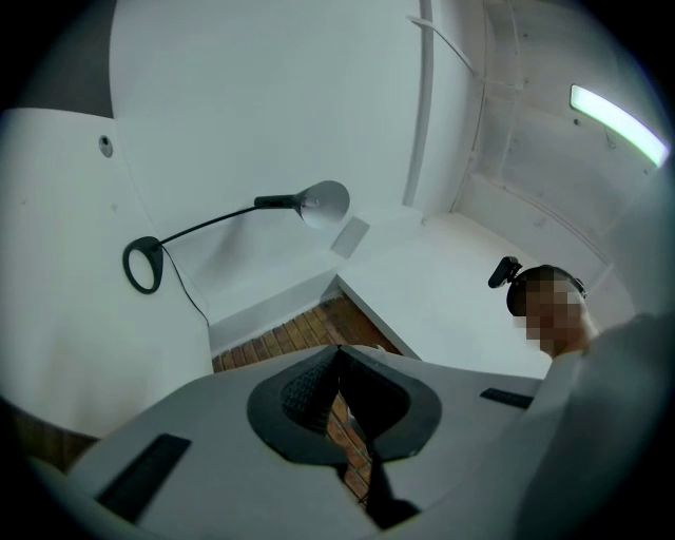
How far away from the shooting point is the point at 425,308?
633mm

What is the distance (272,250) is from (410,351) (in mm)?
693

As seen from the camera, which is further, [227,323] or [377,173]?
[377,173]

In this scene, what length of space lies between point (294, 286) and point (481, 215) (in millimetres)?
1817

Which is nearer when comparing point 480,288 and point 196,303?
point 196,303

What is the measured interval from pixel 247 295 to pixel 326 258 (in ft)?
1.336

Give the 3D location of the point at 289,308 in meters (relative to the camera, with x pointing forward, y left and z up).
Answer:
(0.724, 0.223, -0.191)

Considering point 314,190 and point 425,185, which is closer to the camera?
point 314,190

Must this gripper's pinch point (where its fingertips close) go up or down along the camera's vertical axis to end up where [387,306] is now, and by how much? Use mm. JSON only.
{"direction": "down", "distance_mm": 110}

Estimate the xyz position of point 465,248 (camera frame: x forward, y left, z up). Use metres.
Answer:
(0.962, -0.935, 0.145)

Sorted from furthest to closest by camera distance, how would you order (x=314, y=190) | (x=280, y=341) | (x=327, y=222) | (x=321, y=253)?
1. (x=321, y=253)
2. (x=280, y=341)
3. (x=327, y=222)
4. (x=314, y=190)

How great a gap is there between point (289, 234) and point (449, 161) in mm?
1312

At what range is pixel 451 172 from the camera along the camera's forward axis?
40.82 inches

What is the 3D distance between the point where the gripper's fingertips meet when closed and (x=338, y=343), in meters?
0.620

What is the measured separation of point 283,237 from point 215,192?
31.9 centimetres

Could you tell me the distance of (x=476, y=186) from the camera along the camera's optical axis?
115.2 centimetres

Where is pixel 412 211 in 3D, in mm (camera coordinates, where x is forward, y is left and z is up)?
(927, -488, 364)

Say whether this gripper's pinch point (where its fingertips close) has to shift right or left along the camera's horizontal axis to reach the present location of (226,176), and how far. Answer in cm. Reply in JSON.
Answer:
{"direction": "left", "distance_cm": 35.9}

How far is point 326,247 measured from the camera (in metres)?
0.842

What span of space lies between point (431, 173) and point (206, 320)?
149.8 cm

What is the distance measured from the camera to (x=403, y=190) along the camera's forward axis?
3.067ft

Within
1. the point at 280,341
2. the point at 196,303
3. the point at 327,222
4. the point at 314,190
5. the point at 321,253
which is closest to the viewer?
the point at 314,190

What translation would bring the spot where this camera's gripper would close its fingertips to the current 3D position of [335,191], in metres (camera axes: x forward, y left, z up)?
(0.282, 0.009, 0.255)

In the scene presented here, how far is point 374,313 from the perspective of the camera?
634 mm

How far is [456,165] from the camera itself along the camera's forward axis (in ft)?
3.328

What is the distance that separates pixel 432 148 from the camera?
75.9 centimetres

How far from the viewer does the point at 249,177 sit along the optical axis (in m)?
0.451
